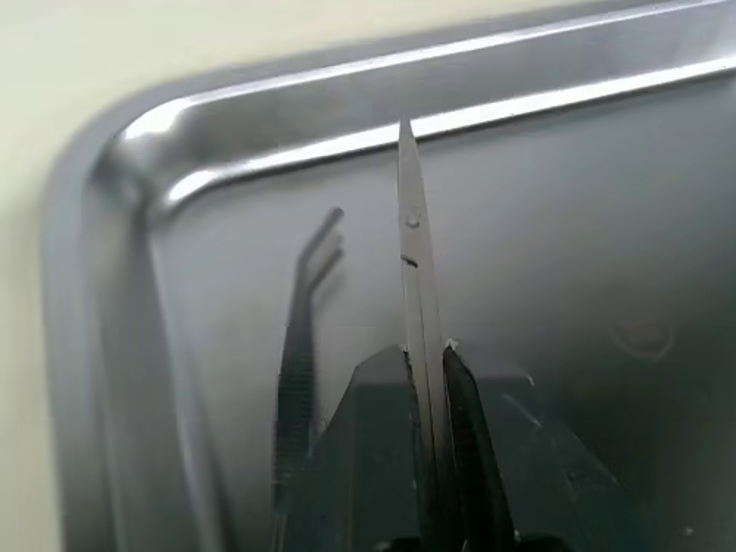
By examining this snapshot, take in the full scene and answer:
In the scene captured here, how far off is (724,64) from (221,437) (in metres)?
0.214

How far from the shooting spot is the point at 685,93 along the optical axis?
0.686 ft

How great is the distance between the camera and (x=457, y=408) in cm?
7.8

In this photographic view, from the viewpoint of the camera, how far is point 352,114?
0.582 ft

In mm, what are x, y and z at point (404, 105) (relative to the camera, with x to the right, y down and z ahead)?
(11, -53, 182)

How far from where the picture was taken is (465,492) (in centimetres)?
7.2

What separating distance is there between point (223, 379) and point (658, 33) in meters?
0.179

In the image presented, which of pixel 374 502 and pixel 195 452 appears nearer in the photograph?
pixel 374 502

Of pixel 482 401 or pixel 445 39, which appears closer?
pixel 482 401

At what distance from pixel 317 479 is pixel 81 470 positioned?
60mm

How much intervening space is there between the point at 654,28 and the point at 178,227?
16.6 centimetres

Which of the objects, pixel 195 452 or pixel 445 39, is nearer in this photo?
pixel 195 452

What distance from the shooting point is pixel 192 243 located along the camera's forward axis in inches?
6.26

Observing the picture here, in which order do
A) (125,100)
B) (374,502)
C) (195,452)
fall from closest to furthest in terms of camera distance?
1. (374,502)
2. (195,452)
3. (125,100)

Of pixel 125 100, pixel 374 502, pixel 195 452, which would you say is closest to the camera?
pixel 374 502

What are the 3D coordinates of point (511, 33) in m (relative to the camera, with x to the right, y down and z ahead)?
(0.044, -0.074, 0.180)

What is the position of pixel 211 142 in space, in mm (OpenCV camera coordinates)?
(-44, -38, 166)

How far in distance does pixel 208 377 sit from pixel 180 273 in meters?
0.034

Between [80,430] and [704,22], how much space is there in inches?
8.80

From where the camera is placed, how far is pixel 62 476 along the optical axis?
0.330 feet

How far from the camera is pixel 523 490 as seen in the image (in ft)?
0.194

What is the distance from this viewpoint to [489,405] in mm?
70

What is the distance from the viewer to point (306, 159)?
0.177 metres
